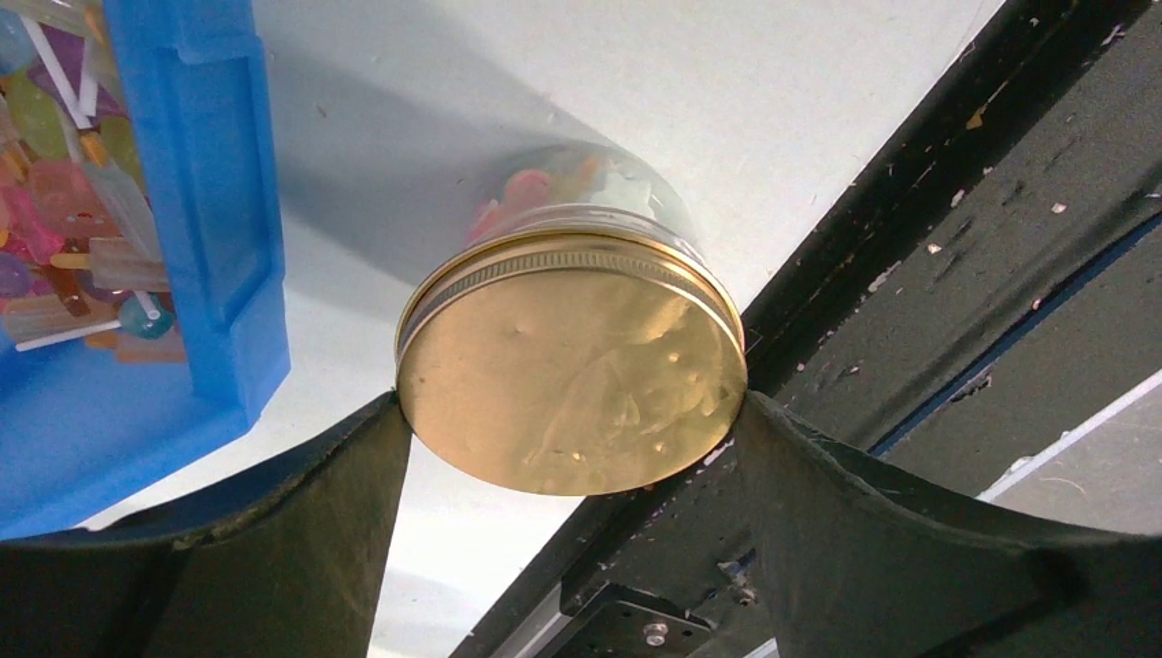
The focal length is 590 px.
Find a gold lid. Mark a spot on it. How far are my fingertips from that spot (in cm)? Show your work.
Where the fingertips would meet: at (575, 400), depth ≈ 14.9 cm
Gold lid: at (570, 336), depth ≈ 12.3 cm
Forward = object depth - fingertip depth = 12.3 - 14.9 = -2.6 cm
Right of the fingertips ≈ -0.1 cm
Down from the fingertips ≈ -1.6 cm
Straight-line distance = √(forward² + right² + down²) = √((-2.6)² + (-0.1)² + (-1.6)²) = 3.1 cm
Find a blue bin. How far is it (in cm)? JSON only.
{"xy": [107, 424], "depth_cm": 16.5}
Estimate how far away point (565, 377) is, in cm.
13.0
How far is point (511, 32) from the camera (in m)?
0.169
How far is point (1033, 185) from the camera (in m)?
0.187
